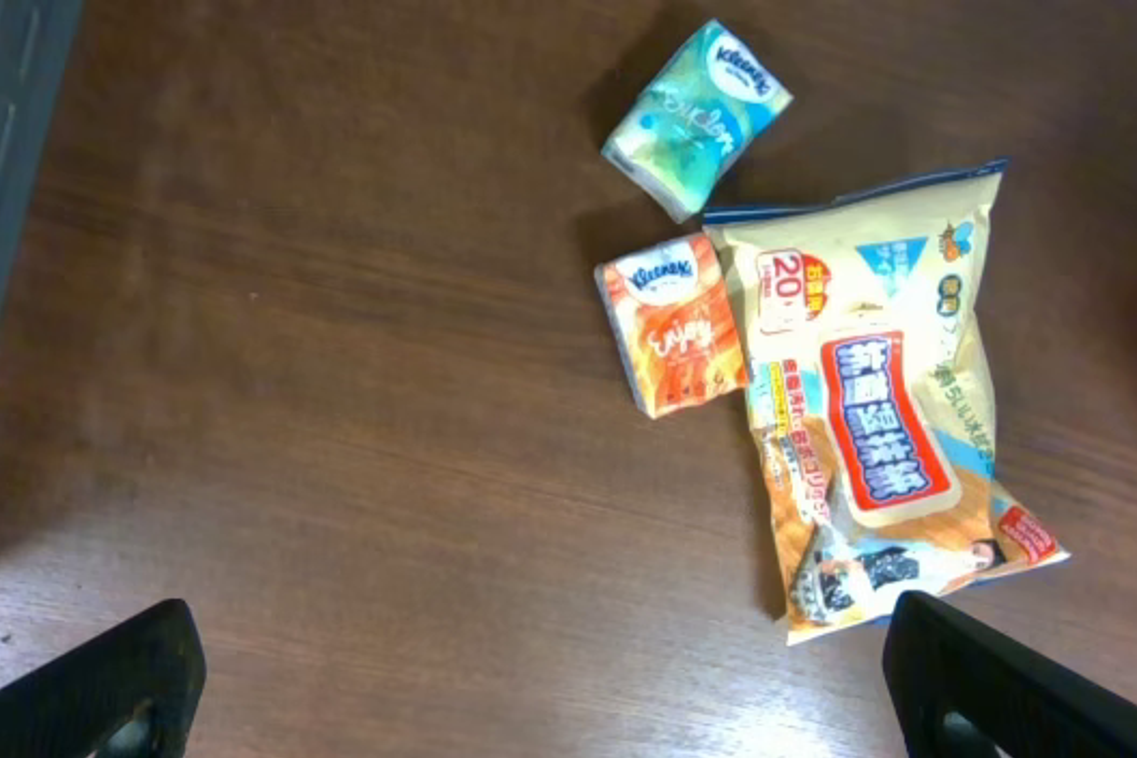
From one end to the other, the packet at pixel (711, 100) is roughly 7.6 centimeters.
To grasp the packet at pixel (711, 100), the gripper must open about 5.2 centimeters.
